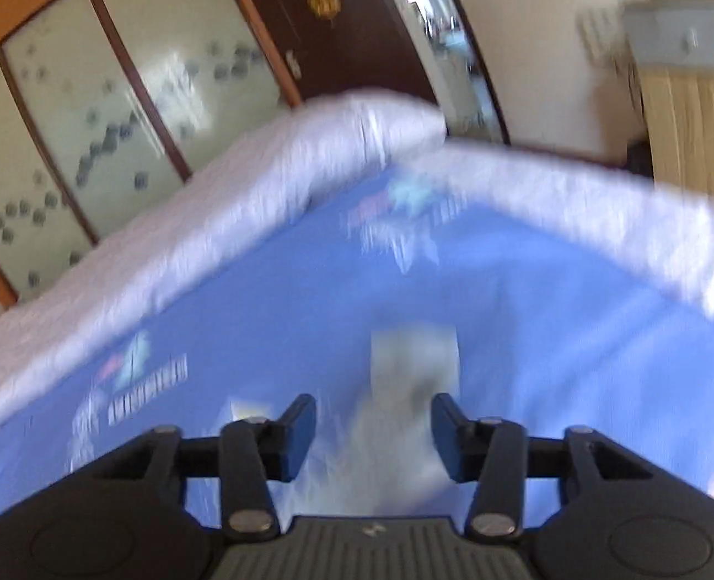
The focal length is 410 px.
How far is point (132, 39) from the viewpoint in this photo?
1500mm

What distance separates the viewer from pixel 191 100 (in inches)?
67.49

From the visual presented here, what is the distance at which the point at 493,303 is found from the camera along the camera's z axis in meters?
0.29

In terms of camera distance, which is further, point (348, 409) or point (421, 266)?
point (421, 266)

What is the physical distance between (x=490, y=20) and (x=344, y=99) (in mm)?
1034

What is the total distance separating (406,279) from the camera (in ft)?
1.23

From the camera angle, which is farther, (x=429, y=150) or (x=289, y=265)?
(x=429, y=150)

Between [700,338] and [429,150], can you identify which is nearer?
[700,338]

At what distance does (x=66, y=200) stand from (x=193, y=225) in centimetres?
149.6

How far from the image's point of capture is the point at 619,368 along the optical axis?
19.8 cm

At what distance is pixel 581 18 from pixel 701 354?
4.195 feet

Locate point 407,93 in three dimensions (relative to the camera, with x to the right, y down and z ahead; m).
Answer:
(0.279, -1.126, 2.184)

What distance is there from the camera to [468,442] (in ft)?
0.30

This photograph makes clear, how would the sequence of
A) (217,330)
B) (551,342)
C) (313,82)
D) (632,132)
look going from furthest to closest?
(313,82)
(632,132)
(217,330)
(551,342)

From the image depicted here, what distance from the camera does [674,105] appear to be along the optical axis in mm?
617

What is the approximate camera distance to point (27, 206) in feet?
5.17

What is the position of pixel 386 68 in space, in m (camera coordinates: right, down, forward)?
(0.151, -1.244, 2.095)

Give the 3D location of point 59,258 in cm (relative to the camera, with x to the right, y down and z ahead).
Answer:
(-151.9, -17.9, 172.7)

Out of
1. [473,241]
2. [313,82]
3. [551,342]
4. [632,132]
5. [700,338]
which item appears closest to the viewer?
[700,338]

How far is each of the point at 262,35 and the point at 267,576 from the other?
2.09 m

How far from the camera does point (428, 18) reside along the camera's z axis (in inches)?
83.85

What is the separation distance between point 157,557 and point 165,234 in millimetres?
794

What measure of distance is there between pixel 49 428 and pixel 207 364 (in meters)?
0.35
